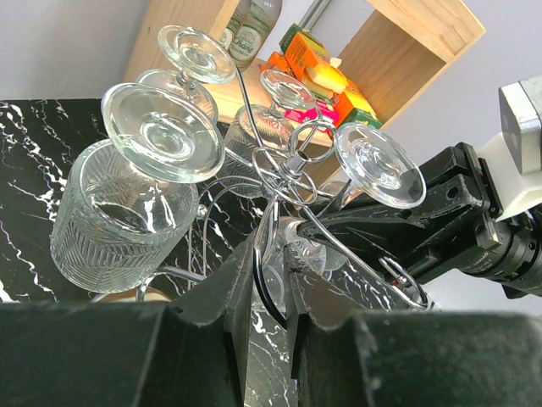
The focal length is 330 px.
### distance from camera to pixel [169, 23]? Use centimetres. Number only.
42.1

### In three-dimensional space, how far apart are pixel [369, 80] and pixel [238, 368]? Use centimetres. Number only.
65.4

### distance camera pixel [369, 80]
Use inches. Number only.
25.2

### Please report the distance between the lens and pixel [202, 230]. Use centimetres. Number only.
59.0

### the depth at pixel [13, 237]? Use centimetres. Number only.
40.9

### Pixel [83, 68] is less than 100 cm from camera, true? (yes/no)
Yes

